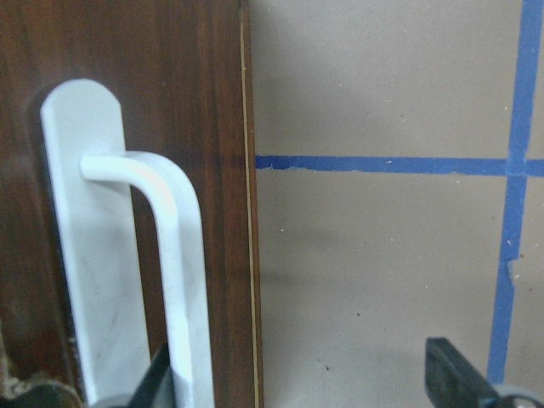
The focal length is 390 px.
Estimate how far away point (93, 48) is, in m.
0.126
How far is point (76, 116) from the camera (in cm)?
11.2
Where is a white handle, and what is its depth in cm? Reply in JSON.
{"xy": [82, 121], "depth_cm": 11.4}
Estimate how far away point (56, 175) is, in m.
0.109
